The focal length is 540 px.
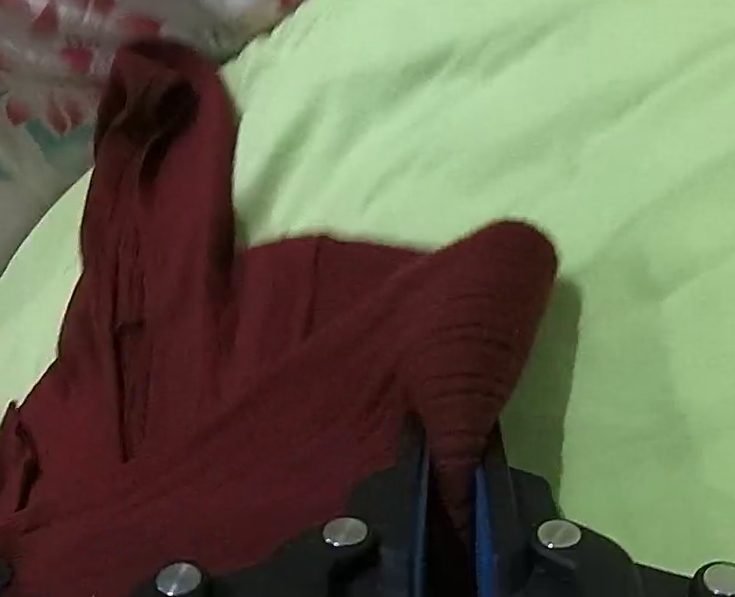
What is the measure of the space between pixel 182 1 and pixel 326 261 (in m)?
0.310

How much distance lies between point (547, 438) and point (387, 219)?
0.407 ft

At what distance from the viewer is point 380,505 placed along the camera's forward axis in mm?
95

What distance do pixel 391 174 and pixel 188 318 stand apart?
0.143 metres

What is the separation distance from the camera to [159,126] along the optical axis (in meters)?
0.405

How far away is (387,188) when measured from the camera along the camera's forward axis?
0.246 metres

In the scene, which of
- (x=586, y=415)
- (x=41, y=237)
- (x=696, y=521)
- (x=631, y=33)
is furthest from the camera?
(x=41, y=237)

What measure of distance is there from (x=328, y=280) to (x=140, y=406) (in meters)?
0.155

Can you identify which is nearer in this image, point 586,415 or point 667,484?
point 667,484

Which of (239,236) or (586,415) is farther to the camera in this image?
(239,236)

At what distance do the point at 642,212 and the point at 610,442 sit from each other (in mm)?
77

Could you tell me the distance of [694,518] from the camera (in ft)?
0.377

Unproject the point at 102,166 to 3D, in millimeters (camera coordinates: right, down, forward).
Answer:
(-235, -113, 423)

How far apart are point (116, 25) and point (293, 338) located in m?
0.361

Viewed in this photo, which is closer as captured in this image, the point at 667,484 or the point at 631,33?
the point at 667,484

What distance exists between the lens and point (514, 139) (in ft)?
0.683

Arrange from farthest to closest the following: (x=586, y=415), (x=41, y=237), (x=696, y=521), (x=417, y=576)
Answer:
(x=41, y=237) → (x=586, y=415) → (x=696, y=521) → (x=417, y=576)

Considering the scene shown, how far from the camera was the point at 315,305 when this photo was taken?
0.242 metres

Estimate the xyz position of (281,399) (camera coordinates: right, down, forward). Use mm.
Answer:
(-37, 42, 222)

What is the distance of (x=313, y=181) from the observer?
28.9cm

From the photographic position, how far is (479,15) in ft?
0.804

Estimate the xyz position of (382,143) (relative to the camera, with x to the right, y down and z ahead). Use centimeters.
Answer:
(0.6, -7.6, 25.9)

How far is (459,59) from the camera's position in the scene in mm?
243
